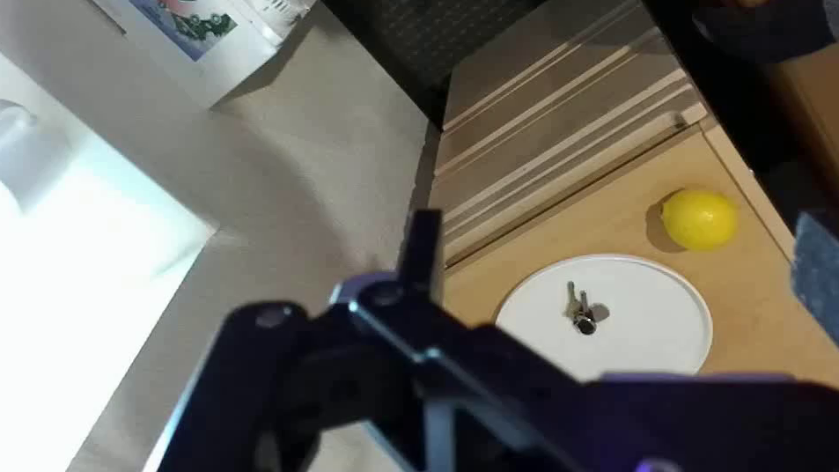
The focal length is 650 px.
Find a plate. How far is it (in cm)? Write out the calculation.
Pixel: (656, 314)
Opposite edges: (496, 320), (708, 311)
Span in pixels = √((708 - 496)² + (320 - 311)²) = 212 px
Real span ≈ 25.6 cm
Distance from the camera = focal length · real span / span in pixels = 650 · 25.6 / 212 = 78.5 cm
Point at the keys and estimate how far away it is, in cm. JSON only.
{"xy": [581, 312], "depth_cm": 76.8}
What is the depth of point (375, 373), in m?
0.114
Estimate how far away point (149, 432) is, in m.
0.553
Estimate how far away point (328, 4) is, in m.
1.301
